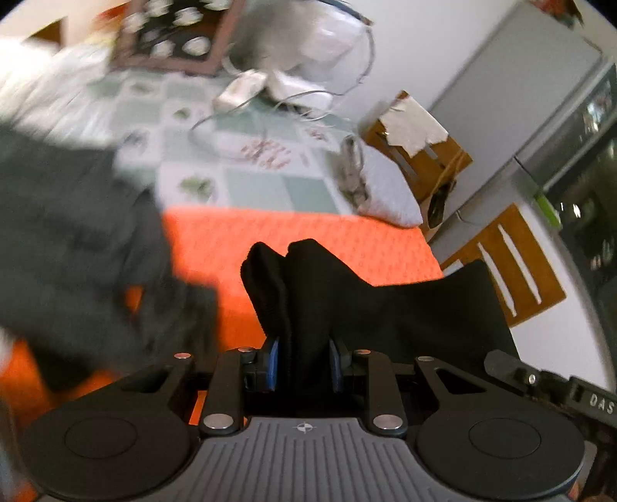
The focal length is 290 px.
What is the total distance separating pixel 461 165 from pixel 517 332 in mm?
1116

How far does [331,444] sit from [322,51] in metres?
0.69

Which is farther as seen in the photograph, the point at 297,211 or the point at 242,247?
the point at 297,211

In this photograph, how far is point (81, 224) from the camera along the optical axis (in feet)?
0.63

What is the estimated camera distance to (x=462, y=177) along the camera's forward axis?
110.7 cm

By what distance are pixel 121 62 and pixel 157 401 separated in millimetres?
760

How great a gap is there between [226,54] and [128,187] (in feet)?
1.70

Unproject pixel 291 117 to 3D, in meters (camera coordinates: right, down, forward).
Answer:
(-0.031, -0.358, 0.620)

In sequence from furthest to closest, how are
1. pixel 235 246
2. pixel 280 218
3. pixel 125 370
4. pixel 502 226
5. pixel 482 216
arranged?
1. pixel 482 216
2. pixel 502 226
3. pixel 280 218
4. pixel 235 246
5. pixel 125 370

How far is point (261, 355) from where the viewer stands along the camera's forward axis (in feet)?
0.34

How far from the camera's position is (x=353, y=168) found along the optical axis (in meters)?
0.51

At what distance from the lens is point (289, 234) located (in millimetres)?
406

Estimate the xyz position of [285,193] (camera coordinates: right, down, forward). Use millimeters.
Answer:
(-31, -122, 457)

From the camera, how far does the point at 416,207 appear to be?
0.55 metres

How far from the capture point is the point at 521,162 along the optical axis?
2.826ft

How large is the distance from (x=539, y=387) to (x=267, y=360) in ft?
0.57

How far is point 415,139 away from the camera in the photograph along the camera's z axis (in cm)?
100.2

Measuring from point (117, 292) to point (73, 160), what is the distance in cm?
16.5

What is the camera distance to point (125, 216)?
0.24 meters

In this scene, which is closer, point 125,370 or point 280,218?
point 125,370

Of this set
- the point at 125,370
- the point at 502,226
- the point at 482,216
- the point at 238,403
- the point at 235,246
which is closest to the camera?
the point at 238,403

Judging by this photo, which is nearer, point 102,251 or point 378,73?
point 102,251

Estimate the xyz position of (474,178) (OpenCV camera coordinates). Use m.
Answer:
(0.742, -0.391, 1.058)
